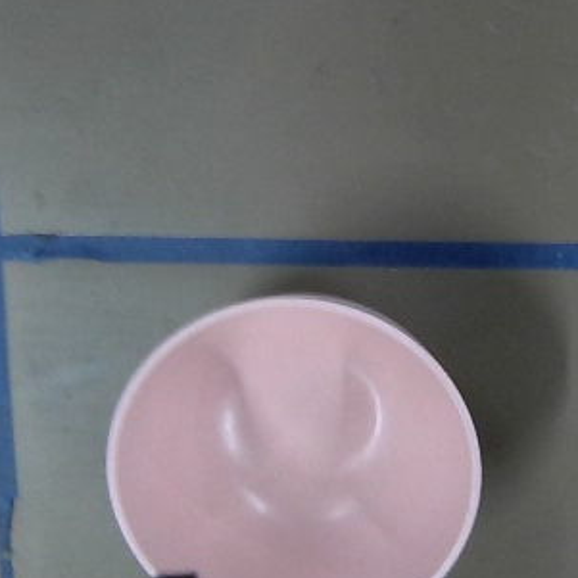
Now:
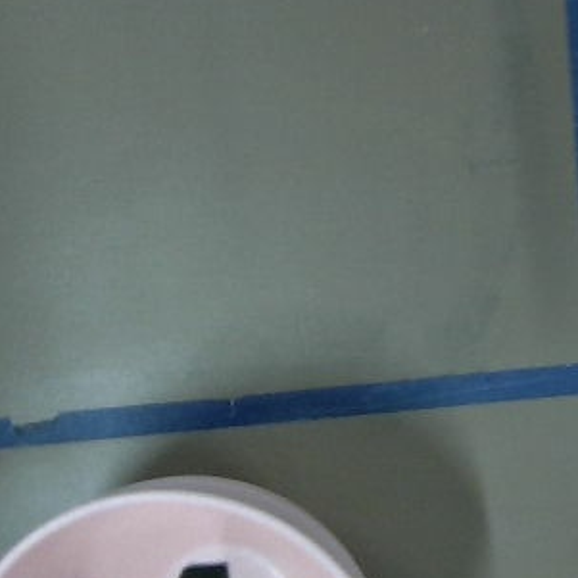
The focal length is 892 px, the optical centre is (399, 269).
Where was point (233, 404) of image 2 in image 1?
out of view
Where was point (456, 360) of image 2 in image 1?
out of view
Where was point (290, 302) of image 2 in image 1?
out of view
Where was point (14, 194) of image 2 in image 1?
out of view
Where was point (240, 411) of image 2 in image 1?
out of view
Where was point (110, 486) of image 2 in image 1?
out of view
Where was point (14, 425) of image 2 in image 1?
out of view
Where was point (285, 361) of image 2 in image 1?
out of view
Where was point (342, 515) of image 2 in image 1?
out of view
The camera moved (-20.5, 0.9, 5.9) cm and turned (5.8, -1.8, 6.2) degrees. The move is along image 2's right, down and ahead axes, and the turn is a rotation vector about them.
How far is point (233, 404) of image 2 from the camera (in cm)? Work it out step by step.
In image 1: out of view, so can't triangulate
Depth ≈ 28.0 cm
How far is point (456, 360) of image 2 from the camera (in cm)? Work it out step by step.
In image 1: out of view, so can't triangulate
Depth ≈ 27.5 cm
